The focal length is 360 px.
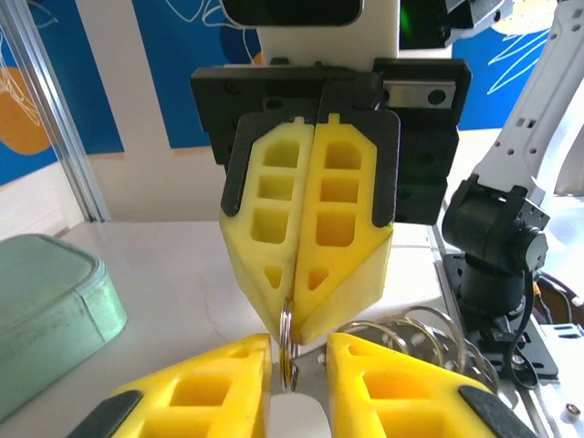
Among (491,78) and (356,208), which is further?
(491,78)

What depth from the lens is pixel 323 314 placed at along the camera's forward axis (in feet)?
0.303

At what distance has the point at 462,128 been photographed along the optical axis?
62.3 centimetres

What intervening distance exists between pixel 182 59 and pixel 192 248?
1.151ft

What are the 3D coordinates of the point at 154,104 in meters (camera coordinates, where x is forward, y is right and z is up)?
(0.711, -0.275, 0.227)

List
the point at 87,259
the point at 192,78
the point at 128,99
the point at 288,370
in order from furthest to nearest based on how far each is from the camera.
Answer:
1. the point at 128,99
2. the point at 87,259
3. the point at 192,78
4. the point at 288,370

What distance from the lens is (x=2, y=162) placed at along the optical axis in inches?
25.63

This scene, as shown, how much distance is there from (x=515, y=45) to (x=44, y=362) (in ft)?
2.489

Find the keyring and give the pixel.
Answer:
(287, 360)

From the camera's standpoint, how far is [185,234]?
669mm

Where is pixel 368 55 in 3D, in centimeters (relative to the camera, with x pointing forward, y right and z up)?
(13.0, 2.8, 5.9)

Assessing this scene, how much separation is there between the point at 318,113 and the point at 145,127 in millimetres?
715

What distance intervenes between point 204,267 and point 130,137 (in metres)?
0.376

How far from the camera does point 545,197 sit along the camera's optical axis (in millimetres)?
328

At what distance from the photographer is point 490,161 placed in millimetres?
343

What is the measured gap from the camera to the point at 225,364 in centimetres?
7.5

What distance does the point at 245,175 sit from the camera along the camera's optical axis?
0.108 m

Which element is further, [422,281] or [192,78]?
[422,281]
